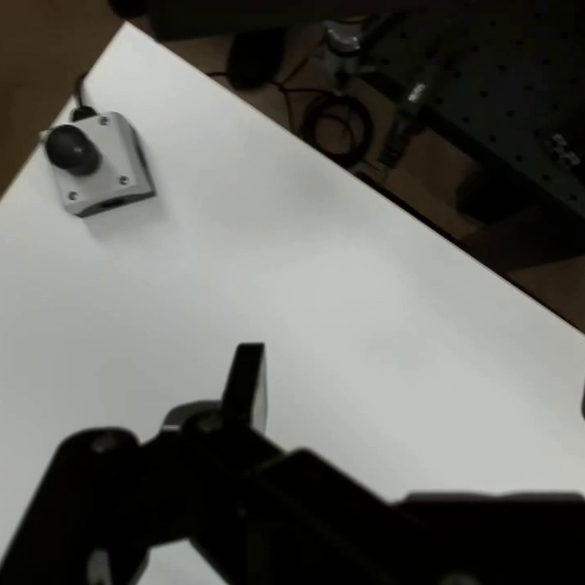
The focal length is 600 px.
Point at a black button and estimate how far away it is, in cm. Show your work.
Location: (94, 163)
Edge pixels: (64, 170), (82, 131)
Apparent size = √((82 - 64)² + (170 - 131)²) = 43 px
Physical size ≈ 3.7 cm
Depth = focal length × physical size / apparent size = 600 × 3.7 / 43 = 51.6 cm
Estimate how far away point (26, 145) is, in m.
1.36
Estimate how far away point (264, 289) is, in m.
0.60
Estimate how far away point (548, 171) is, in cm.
55.1
